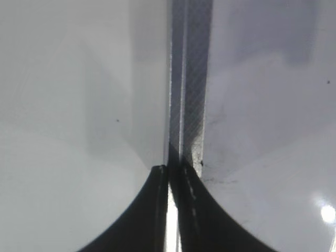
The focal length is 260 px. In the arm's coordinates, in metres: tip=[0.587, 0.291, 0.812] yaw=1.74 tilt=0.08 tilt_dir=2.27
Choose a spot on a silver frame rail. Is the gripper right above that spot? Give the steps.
Silver frame rail: pixel (191, 79)
Spot straight below the gripper: (172, 184)
Gap right in the image ≈ 0.007 m
Gap up in the image ≈ 0.052 m
Image right, in the arm's axes = (cos(yaw), sin(yaw)) = (cos(1.74), sin(1.74)) = (-0.168, 0.986)
Image up, in the arm's axes = (-sin(yaw), cos(yaw)) = (-0.986, -0.168)
Move = gap right × image right + gap up × image up = 0.007 × (-0.168, 0.986) + 0.052 × (-0.986, -0.168) = (-0.052, -0.002) m
New position = tip + move = (0.587, 0.291) + (-0.052, -0.002) = (0.535, 0.289) m
Distance to move = √((-0.052)² + (-0.002)²) = 0.052 m
Lined up (within 0.02 m)? 0.052 ≥ 0.02, so no
